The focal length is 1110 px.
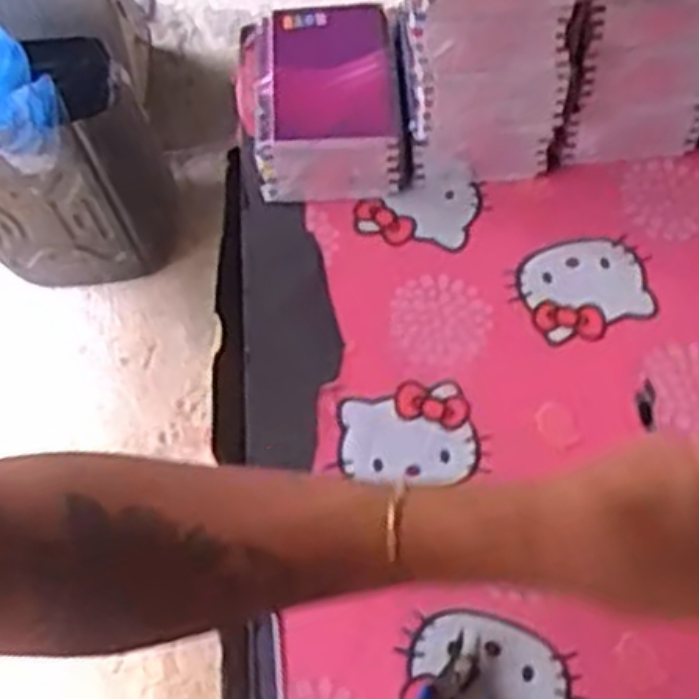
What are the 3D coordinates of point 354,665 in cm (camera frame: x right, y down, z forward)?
(0.2, 16.6, 59.6)

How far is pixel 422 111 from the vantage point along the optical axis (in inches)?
27.87

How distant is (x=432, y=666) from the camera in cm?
59.0

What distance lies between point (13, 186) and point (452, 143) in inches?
42.69

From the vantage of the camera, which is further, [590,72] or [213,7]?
[213,7]

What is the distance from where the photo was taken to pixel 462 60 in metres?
0.66

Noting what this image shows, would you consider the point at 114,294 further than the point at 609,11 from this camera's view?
Yes

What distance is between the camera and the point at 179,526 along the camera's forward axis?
434mm

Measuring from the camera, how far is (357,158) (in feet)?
2.41

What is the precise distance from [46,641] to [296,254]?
14.19 inches

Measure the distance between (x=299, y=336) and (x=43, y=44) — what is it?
3.907 feet

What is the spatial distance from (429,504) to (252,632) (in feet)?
0.68

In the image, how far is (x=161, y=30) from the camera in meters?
2.28

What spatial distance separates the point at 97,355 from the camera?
182.6 centimetres

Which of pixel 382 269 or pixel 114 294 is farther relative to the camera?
pixel 114 294

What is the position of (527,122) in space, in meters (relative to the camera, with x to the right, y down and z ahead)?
(0.114, -0.145, 0.711)

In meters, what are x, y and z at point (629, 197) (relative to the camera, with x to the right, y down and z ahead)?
(0.188, -0.102, 0.751)

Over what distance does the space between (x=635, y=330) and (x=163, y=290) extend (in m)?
1.30

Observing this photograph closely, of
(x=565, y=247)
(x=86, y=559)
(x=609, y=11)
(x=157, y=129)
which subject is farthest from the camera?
(x=157, y=129)

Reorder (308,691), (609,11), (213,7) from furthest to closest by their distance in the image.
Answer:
(213,7) > (609,11) > (308,691)

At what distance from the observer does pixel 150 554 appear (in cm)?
43.0

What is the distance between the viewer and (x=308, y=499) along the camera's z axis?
1.445 ft

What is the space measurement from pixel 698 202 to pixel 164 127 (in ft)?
4.85
